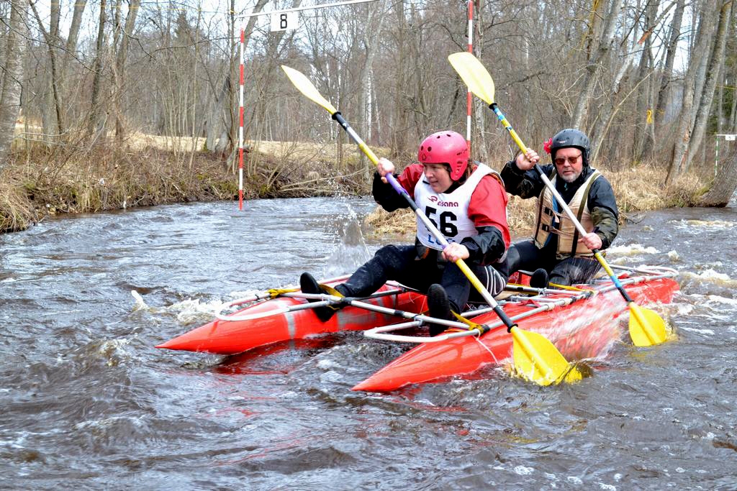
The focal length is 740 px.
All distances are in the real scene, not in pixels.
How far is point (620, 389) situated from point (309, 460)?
6.30 ft

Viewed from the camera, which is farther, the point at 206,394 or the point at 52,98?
the point at 52,98

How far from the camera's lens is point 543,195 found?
562 centimetres

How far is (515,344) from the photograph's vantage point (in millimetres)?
4117

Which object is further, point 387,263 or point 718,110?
point 718,110

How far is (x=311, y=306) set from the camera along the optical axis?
4473 mm

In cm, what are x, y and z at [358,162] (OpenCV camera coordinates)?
(-24, -194, 1712)

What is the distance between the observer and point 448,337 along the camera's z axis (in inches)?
158

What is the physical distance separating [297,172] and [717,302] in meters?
12.3

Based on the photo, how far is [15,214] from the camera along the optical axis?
9719mm

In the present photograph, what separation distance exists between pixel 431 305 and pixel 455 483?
138cm

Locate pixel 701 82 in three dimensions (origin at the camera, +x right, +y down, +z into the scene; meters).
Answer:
(8.30, -4.07, 18.38)

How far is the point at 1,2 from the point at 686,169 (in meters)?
14.4

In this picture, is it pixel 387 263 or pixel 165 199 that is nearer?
pixel 387 263

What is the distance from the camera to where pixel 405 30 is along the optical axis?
17.8m

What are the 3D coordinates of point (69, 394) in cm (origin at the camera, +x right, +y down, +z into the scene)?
(-155, 77, 382)

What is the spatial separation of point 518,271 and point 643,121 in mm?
20175

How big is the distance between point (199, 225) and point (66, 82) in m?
3.73

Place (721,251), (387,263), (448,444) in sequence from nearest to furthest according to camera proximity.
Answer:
1. (448,444)
2. (387,263)
3. (721,251)

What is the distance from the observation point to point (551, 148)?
5395 mm

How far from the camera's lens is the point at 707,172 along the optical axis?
60.7 ft

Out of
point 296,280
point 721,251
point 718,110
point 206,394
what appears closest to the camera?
point 206,394

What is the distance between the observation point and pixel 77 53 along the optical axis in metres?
15.5
